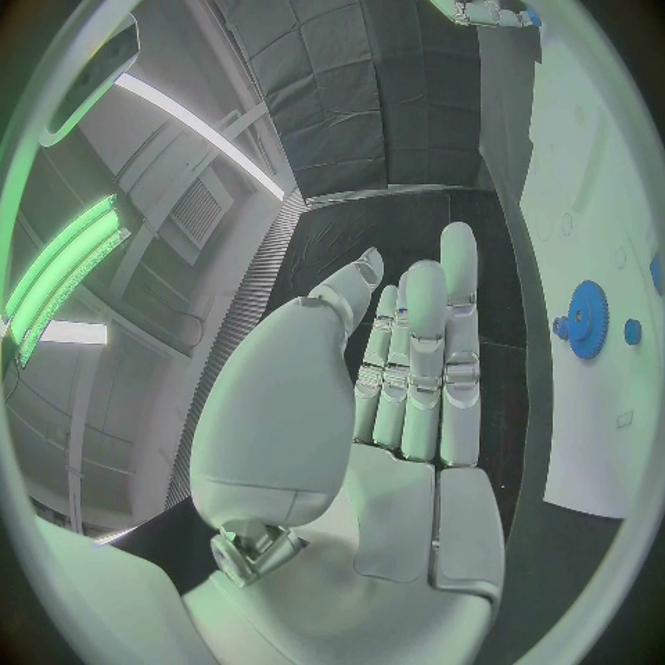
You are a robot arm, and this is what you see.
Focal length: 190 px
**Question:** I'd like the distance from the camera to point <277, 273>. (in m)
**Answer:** roughly 1.17 meters

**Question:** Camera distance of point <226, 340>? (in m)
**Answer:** roughly 1.22 meters

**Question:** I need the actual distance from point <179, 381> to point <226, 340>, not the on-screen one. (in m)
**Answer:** roughly 0.66 meters

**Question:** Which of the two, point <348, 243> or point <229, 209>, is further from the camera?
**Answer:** point <229, 209>

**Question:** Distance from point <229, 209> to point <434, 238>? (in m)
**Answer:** roughly 1.87 meters

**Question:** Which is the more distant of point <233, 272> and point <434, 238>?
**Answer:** point <233, 272>

